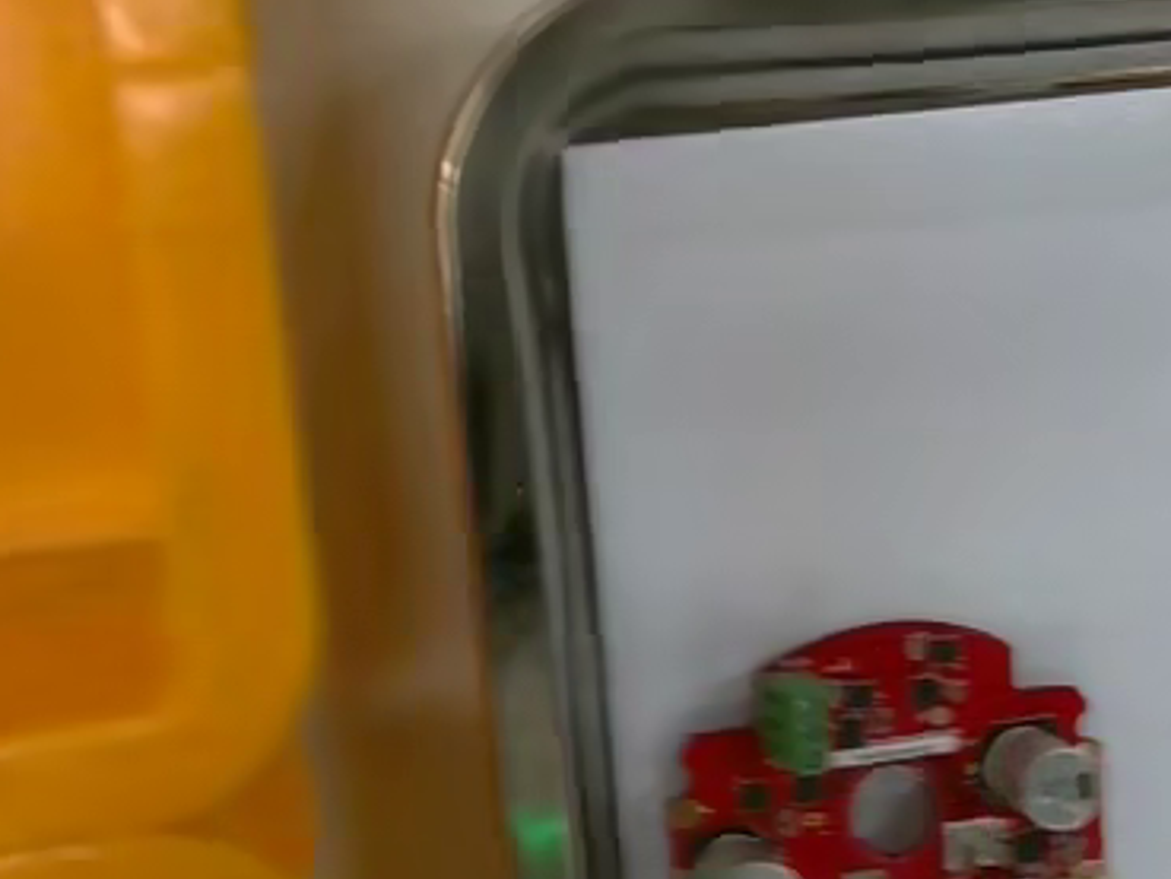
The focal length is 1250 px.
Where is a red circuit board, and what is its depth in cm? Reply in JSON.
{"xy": [883, 782], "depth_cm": 24.6}
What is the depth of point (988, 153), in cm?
23.2
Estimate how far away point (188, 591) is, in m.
0.154
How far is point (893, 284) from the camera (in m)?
0.233
